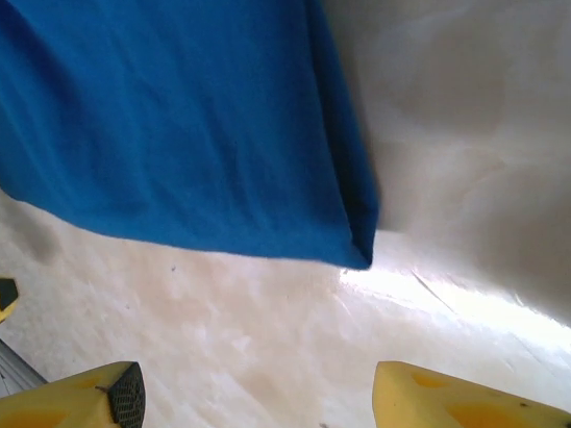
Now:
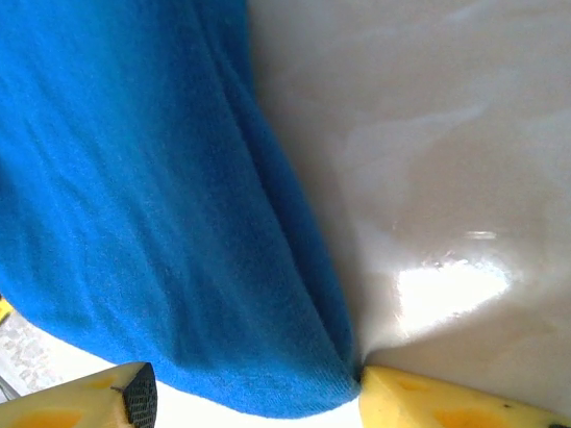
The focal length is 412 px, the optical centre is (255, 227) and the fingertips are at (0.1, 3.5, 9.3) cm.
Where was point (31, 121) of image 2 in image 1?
[119, 33]
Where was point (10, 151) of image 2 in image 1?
[87, 69]
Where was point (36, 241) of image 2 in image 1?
[98, 145]
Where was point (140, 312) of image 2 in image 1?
[194, 184]
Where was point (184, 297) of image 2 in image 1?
[237, 162]
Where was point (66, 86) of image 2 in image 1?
out of view
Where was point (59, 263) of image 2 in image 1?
[118, 163]
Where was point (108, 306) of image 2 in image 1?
[165, 186]
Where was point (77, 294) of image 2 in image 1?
[133, 185]
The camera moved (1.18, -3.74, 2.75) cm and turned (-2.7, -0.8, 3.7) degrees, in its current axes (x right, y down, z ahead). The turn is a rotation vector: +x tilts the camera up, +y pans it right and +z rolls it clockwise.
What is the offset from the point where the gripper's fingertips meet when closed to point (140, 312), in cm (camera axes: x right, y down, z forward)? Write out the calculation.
In image 1: (194, 184)
Lens distortion: small
With the camera's turn undone = (194, 184) rotated by (2.7, 0.8, -3.7) degrees = (196, 168)
Disparity in y = 168 - 312 = -144 px
Pixels from centre = 168 - 227 = -59 px
Depth = (focal length * move down - pixels from centre * move ahead) / disparity = (412 * (-3.74) - (-59) * 2.75) / (-144) = (-1540.88 - (-162.25)) / (-144) = -1378.63 / (-144) = 9.6 cm
Right of the camera = (x - centre x) * depth / focal length = (140 - 255) * 9.6 / 412 = -2.7 cm
Down from the camera = (y - centre y) * depth / focal length = (312 - 227) * 9.6 / 412 = 2.0 cm
Offset = (right, down, depth) - fingertips = (-2.7, 2.0, 9.6) - (0.1, 3.5, 9.3) = (-2.8, -1.5, 0.3) cm
Between the fingers? maybe
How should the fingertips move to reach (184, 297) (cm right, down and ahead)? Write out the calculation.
In image 1: (237, 162)
Lens distortion: small
With the camera's turn undone = (237, 162) rotated by (2.7, 0.8, -3.7) degrees = (238, 143)
Disparity in y = 143 - 297 = -154 px
Pixels from centre = 143 - 227 = -84 px
Depth = (focal length * move down - pixels from centre * move ahead) / disparity = (412 * (-3.74) - (-84) * 2.75) / (-154) = (-1540.88 - (-231)) / (-154) = -1309.88 / (-154) = 8.5 cm
Right of the camera = (x - centre x) * depth / focal length = (184 - 255) * 8.5 / 412 = -1.5 cm
Down from the camera = (y - centre y) * depth / focal length = (297 - 227) * 8.5 / 412 = 1.4 cm
Offset = (right, down, depth) - fingertips = (-1.5, 1.4, 8.5) - (0.1, 3.5, 9.3) = (-1.6, -2.1, -0.8) cm
Between the fingers? no
